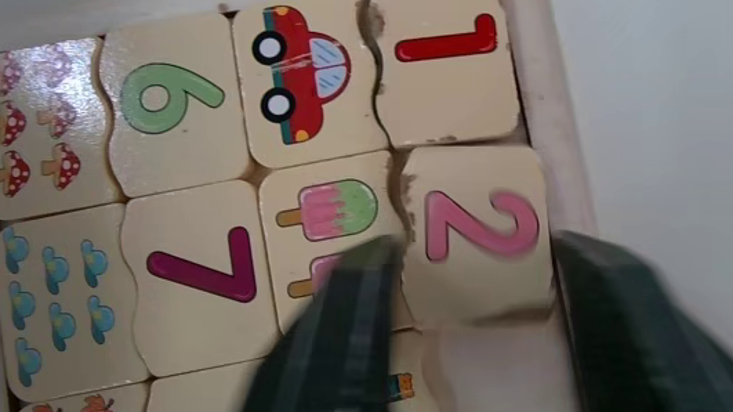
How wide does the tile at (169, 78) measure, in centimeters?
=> approx. 2.6 centimeters
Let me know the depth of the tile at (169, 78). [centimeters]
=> approx. 10.9 centimeters
